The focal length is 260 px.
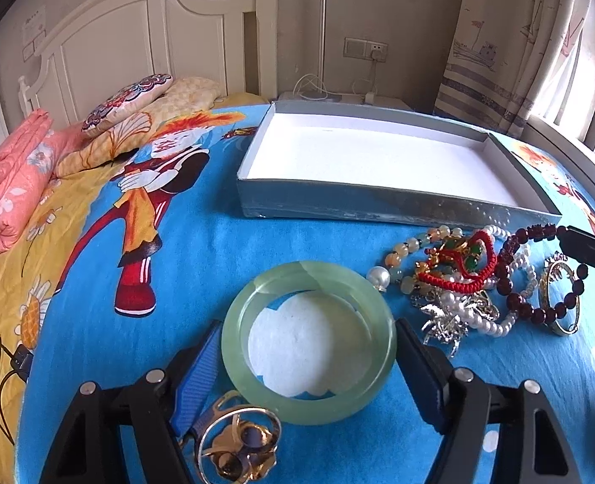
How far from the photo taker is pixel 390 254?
0.500 feet

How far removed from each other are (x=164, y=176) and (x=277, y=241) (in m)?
0.15

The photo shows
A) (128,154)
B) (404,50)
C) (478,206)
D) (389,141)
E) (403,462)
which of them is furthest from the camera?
(404,50)

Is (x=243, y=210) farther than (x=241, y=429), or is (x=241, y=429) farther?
(x=243, y=210)

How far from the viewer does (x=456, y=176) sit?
0.23 metres

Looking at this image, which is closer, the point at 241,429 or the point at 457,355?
the point at 241,429

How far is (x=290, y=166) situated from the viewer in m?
0.23

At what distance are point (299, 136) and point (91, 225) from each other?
0.759ft

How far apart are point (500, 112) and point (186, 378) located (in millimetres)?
905

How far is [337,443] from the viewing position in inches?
3.43

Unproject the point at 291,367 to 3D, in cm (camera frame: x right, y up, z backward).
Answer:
(-0.3, -5.9, -11.3)

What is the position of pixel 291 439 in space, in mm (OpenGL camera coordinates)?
(-4, -85, -89)

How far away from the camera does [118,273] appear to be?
15.0 cm

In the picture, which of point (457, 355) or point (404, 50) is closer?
point (457, 355)

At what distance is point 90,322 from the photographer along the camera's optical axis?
0.12 meters

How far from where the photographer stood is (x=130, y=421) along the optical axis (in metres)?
0.05

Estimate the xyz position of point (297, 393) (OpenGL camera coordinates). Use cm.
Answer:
(-0.1, -6.8, -10.4)

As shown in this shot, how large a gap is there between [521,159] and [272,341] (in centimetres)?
46.1

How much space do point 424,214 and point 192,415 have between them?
177mm

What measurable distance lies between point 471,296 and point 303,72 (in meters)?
1.03

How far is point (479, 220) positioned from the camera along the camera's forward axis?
164 millimetres

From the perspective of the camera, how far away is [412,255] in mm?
155

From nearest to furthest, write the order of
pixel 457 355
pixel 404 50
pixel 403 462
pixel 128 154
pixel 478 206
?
pixel 403 462 → pixel 457 355 → pixel 478 206 → pixel 128 154 → pixel 404 50
